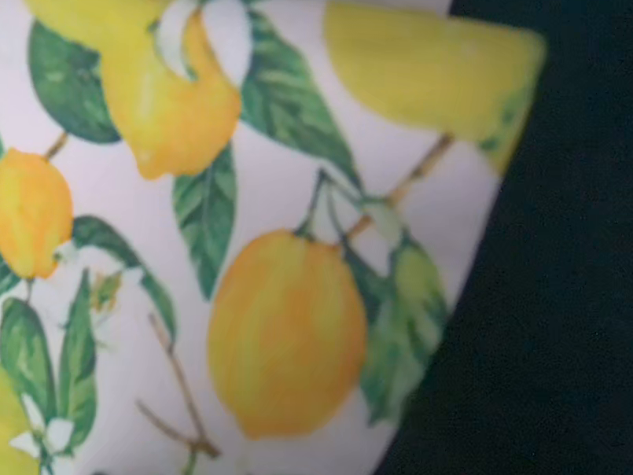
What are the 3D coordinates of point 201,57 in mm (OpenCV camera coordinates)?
(-15, -22, 68)

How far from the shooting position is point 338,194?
68mm

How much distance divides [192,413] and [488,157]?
4.9 centimetres

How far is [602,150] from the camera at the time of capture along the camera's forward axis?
0.277 ft

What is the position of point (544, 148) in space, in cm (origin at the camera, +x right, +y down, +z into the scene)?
(3.0, -1.2, 8.5)

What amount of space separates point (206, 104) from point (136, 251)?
2.2 centimetres

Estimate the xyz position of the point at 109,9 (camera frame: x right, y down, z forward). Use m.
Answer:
(-0.029, -0.030, 0.070)

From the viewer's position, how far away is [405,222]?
0.068m

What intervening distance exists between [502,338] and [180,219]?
5.0cm

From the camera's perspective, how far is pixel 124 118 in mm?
72

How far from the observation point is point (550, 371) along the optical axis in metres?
0.088

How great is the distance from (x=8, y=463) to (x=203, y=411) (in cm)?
4.7

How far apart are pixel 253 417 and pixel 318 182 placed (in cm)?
3.1

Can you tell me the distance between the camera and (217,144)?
0.070m

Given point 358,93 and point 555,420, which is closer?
point 358,93

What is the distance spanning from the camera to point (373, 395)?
2.81 inches

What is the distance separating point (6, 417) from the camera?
0.087 metres

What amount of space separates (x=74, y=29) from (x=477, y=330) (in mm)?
73

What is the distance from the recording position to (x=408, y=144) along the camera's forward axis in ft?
0.220

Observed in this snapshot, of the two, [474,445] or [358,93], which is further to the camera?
[474,445]
